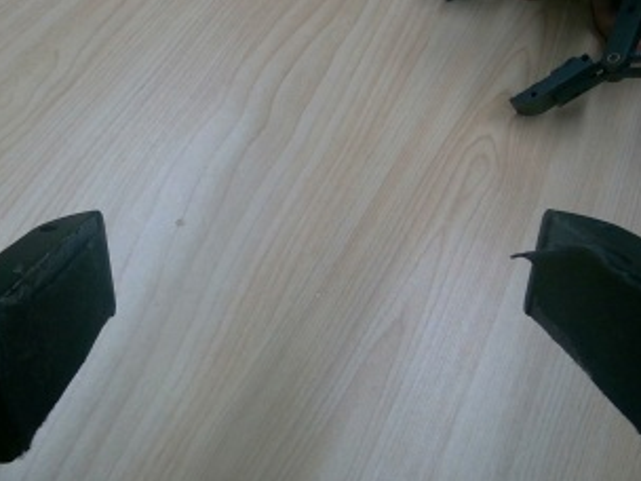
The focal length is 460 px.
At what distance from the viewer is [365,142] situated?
0.818ft

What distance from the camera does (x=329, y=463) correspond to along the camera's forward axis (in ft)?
0.61

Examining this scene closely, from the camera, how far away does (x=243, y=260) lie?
0.705 feet

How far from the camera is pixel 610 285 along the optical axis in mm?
75

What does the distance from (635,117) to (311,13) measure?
20.3cm

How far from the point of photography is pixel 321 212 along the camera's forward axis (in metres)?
0.23

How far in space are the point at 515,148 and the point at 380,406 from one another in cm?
15.9

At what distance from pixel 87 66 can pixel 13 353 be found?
236 mm

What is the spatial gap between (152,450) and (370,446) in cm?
8.8

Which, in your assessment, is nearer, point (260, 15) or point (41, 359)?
point (41, 359)

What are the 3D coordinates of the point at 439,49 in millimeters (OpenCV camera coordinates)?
(72, -117, 284)

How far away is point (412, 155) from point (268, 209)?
84 millimetres

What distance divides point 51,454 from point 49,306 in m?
0.14

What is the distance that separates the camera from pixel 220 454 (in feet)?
0.60

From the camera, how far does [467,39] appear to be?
0.951 feet

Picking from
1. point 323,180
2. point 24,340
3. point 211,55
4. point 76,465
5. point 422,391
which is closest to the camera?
point 24,340

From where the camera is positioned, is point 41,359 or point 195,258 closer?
point 41,359

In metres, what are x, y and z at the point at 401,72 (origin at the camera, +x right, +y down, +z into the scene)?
(0.047, -0.099, 0.273)

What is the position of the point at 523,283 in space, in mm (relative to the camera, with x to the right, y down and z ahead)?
(98, 21, 229)

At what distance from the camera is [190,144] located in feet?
0.77

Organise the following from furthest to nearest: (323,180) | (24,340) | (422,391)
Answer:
(323,180), (422,391), (24,340)

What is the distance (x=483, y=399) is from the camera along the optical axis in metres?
0.20

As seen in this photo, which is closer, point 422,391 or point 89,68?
point 422,391
